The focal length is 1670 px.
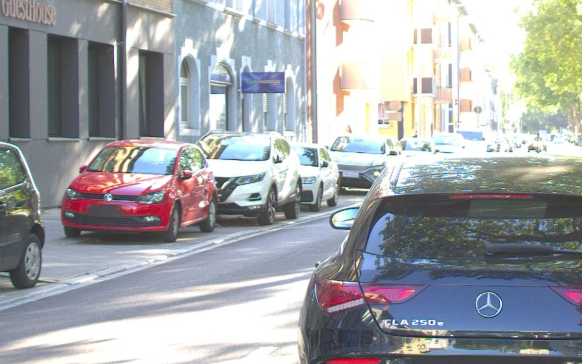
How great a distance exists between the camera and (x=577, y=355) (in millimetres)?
6657

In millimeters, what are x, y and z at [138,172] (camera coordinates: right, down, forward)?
(-2244, -141, 24474)

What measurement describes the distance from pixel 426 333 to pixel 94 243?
17.1 metres

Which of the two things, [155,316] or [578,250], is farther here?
[155,316]

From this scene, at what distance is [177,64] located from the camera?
129 ft

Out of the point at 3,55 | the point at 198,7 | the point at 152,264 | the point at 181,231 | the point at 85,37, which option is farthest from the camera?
the point at 198,7

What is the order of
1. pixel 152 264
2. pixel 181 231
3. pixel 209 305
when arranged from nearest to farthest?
pixel 209 305
pixel 152 264
pixel 181 231

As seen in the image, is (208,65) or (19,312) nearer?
(19,312)

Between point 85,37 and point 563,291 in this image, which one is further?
point 85,37

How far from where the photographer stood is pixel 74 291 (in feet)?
56.5

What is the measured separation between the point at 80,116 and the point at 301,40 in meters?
23.2

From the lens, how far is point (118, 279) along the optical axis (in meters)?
18.5

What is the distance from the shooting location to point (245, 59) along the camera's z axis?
47.2 meters

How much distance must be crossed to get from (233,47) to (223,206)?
774 inches

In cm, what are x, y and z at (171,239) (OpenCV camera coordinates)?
(-178, 85, 2489)

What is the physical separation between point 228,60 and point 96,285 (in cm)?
2752

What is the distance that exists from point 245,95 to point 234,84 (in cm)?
64

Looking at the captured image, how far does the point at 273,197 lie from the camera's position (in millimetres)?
28367

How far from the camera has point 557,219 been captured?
7.10 m

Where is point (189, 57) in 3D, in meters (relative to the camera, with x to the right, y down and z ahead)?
(-2.49, -3.05, 41.08)

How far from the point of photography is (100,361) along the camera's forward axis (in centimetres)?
1165

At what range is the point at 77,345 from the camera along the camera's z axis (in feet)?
41.0

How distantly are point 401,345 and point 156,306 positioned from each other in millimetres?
8444
